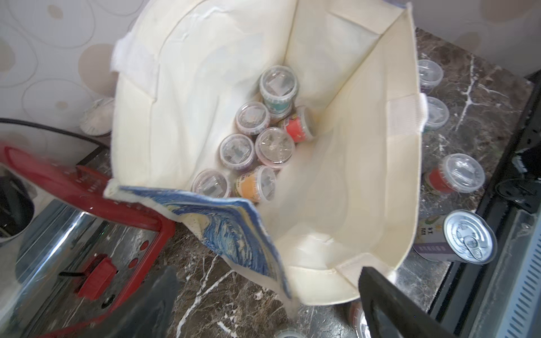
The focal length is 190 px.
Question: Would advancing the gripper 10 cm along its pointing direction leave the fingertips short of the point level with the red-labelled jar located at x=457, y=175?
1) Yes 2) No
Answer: 1)

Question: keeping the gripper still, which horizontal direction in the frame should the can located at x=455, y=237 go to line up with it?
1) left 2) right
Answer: 1)

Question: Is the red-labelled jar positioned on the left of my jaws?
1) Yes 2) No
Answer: 2)

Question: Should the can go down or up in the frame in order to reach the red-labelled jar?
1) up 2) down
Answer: 1)

